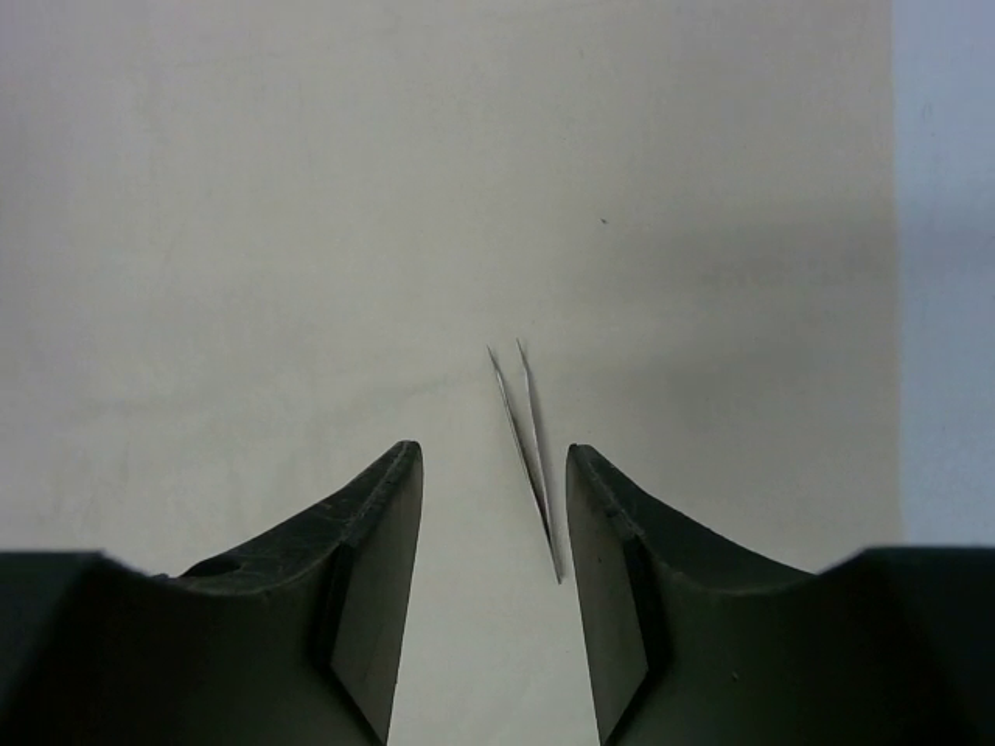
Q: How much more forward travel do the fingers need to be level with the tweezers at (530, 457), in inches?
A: 3 in
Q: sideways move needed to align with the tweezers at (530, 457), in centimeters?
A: right by 2 cm
